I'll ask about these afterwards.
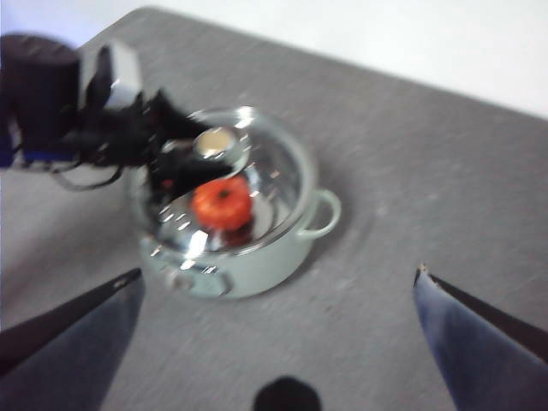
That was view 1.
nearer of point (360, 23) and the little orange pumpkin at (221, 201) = The little orange pumpkin at (221, 201).
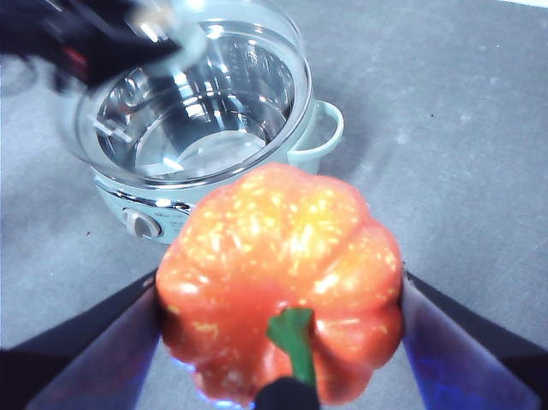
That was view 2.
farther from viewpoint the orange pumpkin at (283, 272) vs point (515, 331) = Point (515, 331).
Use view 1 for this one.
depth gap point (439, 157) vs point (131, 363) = 0.185 metres.
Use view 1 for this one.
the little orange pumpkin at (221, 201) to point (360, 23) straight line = 0.501 metres.
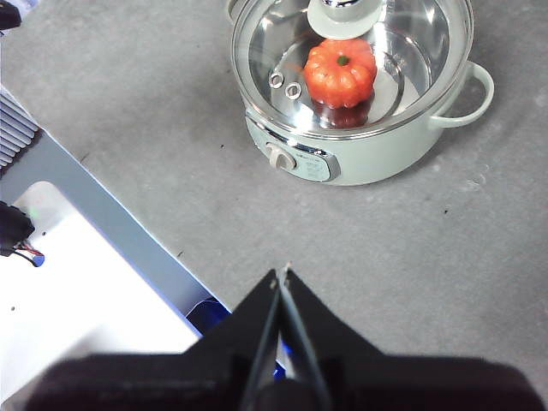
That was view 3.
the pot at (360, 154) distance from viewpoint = 0.380 metres.
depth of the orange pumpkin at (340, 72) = 0.410 metres.
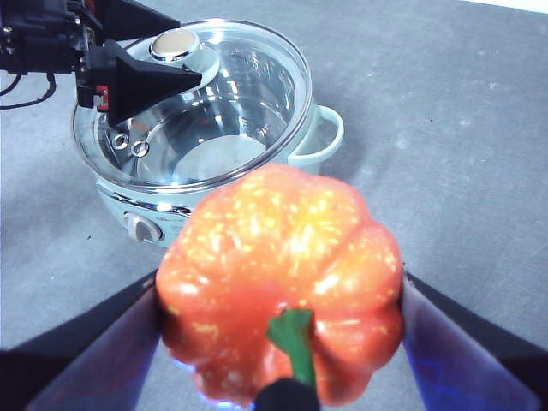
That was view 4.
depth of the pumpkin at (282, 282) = 0.099 metres.
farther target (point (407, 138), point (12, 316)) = Point (407, 138).
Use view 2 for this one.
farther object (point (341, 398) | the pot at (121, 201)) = The pot at (121, 201).
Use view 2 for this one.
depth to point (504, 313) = 0.371 metres.
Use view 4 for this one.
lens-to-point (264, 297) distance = 0.099 metres.
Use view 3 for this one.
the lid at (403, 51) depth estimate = 0.463 metres.
